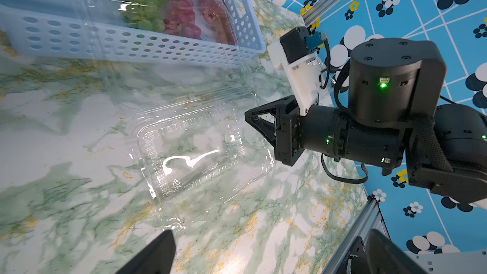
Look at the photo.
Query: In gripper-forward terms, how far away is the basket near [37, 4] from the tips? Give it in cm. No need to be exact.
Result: Approximately 21 centimeters.
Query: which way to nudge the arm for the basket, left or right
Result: left
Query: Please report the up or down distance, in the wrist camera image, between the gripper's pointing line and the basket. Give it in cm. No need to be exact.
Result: Just 11 centimeters up.
